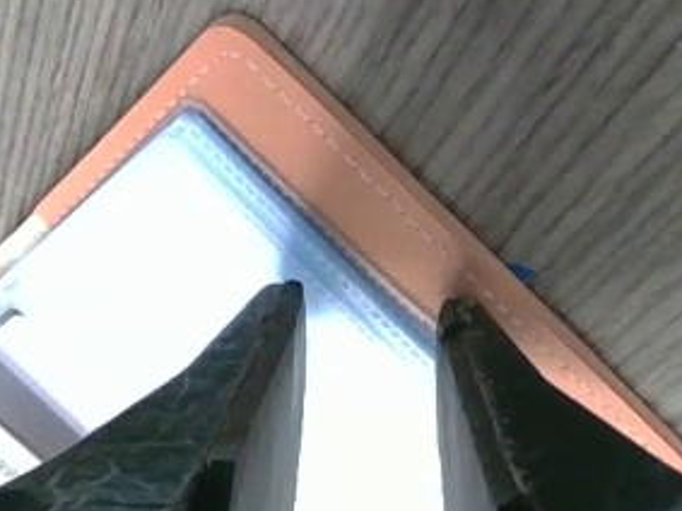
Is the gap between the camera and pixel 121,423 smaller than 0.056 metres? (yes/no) No
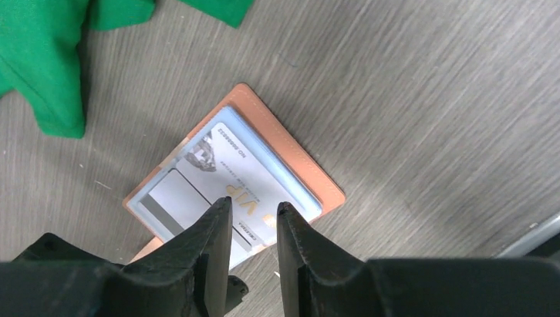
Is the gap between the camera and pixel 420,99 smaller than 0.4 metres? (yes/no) Yes
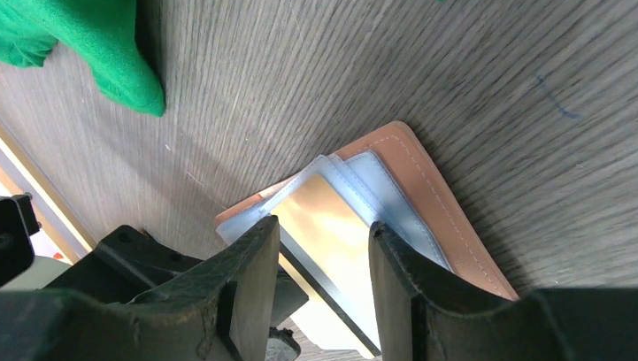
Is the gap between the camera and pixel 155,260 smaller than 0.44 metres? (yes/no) Yes
